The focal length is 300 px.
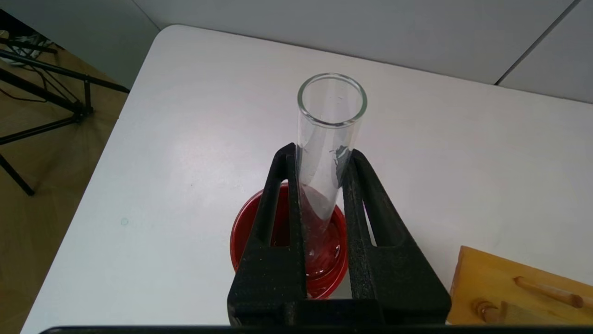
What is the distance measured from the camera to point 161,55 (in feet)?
1.231

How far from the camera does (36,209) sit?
1.305 meters

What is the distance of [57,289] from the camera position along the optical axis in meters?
0.325

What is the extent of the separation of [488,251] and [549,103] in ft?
0.501

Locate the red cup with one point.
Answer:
(246,230)

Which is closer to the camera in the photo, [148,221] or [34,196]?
[148,221]

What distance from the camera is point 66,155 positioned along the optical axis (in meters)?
1.350

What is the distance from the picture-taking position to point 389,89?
12.22 inches

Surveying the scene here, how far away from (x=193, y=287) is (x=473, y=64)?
0.344 metres

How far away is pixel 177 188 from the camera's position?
0.327 m

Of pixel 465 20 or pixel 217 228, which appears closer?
pixel 465 20

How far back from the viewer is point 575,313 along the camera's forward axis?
18.4cm

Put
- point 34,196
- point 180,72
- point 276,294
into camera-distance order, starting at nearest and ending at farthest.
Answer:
point 276,294 → point 180,72 → point 34,196

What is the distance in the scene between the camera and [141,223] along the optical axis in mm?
326

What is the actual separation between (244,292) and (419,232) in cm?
24.0

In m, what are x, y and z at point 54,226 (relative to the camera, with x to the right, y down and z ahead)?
(-1.021, 0.264, 1.263)

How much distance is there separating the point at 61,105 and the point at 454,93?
154.4 centimetres

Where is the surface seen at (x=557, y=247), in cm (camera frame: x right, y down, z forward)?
(22.3, 7.0, 25.0)
